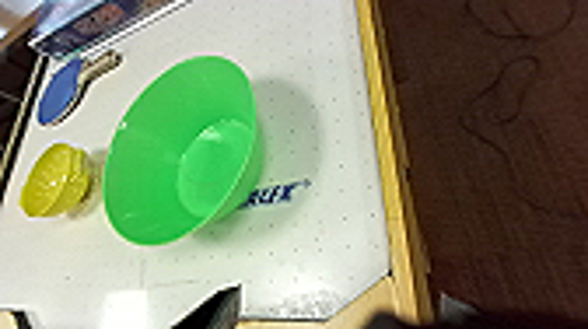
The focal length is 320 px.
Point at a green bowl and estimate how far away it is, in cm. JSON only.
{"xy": [180, 148], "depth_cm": 38.9}
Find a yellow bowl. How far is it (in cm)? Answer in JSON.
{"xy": [54, 180], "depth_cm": 47.1}
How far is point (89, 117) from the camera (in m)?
0.547
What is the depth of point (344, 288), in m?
0.253
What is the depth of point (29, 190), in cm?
46.3
